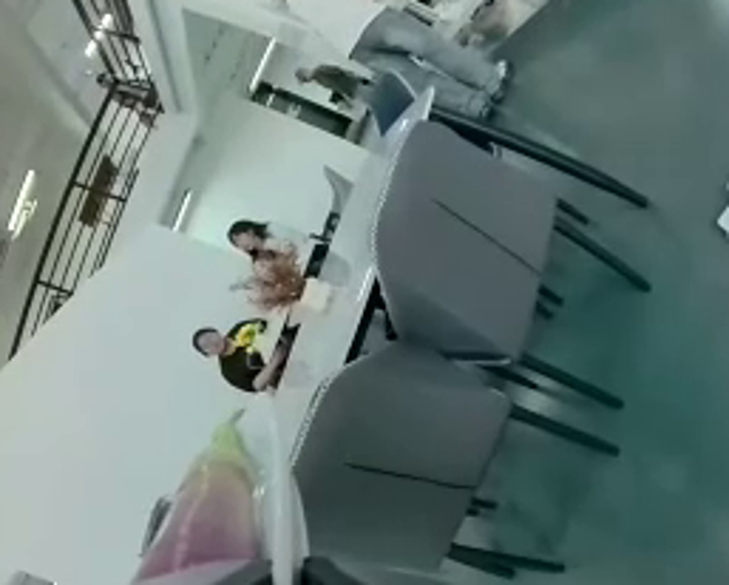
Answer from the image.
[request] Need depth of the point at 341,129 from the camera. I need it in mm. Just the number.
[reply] 7882
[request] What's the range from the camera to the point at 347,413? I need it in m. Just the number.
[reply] 0.655
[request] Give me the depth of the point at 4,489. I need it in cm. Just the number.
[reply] 321.9
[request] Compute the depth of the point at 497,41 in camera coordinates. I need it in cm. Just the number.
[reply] 314.7
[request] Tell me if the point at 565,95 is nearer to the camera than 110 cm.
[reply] no
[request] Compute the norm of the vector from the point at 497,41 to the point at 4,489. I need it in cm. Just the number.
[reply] 617.0
